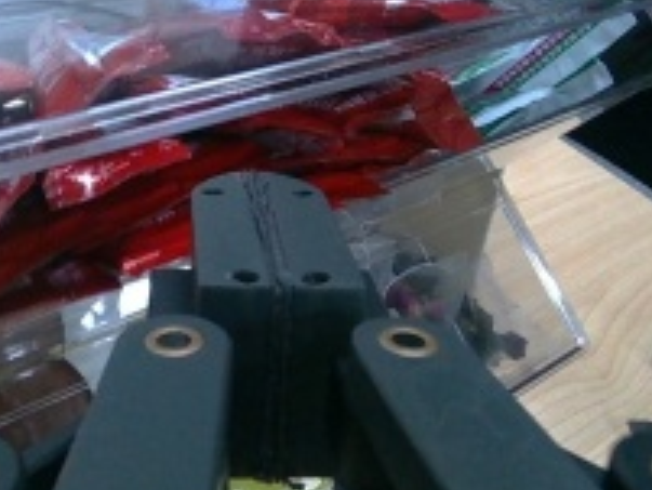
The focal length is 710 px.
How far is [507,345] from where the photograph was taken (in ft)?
1.15

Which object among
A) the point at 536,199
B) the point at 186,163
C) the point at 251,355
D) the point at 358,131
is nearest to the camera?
the point at 251,355

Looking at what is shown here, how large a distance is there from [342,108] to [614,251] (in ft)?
1.40

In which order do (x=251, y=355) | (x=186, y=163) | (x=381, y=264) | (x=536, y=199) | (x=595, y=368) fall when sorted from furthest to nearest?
(x=536, y=199) > (x=595, y=368) > (x=381, y=264) > (x=186, y=163) > (x=251, y=355)

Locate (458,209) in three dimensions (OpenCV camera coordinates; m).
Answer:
(0.060, -0.017, 0.343)

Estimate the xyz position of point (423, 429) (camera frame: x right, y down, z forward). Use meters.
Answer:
(0.008, 0.017, 0.066)

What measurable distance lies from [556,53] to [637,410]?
25.5cm

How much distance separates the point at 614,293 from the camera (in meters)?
0.50

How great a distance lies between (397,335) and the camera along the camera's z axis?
0.08 metres

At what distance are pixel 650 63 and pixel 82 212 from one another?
9.09 inches

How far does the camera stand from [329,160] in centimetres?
16.4

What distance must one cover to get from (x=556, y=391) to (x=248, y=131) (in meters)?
0.34

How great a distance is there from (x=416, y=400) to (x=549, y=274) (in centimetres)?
28.9

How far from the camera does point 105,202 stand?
0.399 feet

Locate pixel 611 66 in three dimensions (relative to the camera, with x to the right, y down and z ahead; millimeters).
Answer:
(101, -65, 275)

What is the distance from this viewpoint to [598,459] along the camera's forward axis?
0.40 m

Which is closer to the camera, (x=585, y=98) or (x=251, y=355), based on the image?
(x=251, y=355)

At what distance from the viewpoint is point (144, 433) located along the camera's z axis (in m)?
0.06

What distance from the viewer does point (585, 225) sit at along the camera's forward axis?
549 mm

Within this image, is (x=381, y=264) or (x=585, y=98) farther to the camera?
(x=381, y=264)

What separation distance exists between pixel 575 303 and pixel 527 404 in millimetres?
100

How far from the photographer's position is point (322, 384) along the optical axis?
0.09 meters

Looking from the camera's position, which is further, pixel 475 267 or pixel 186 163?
pixel 475 267
